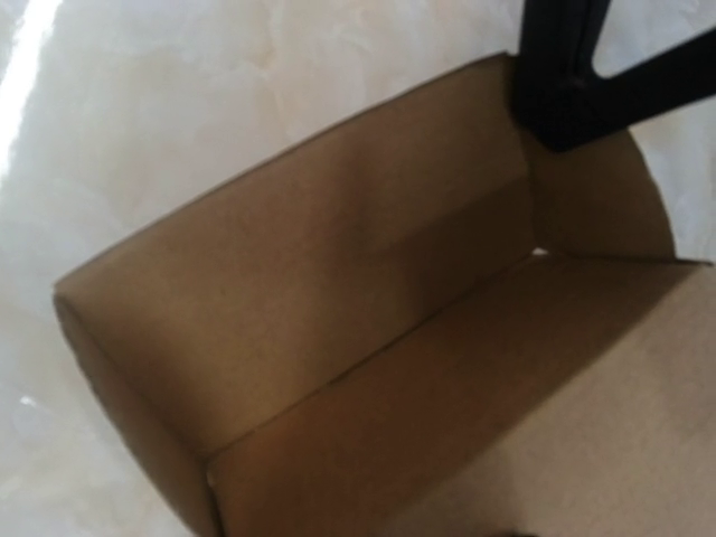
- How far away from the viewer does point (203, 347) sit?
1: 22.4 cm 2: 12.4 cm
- 2: 12.4 cm
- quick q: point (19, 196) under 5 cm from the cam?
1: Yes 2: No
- 2: No
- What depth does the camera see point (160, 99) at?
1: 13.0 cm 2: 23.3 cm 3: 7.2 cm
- 1: 13.0 cm
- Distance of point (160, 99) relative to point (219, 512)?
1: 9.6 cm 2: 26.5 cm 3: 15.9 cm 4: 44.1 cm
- 1: 9.6 cm
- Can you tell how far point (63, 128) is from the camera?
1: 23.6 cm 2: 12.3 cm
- 2: 12.3 cm
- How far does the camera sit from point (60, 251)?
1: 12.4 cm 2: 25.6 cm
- 1: 12.4 cm
